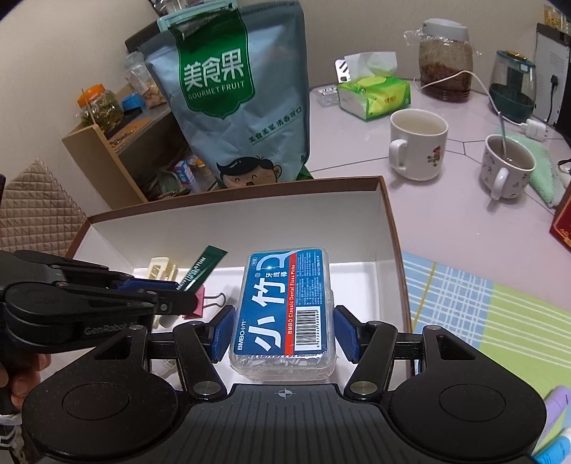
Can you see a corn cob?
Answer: Nope.
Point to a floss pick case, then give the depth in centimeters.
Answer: (286,307), 13 centimeters
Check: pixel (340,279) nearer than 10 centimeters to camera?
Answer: Nope.
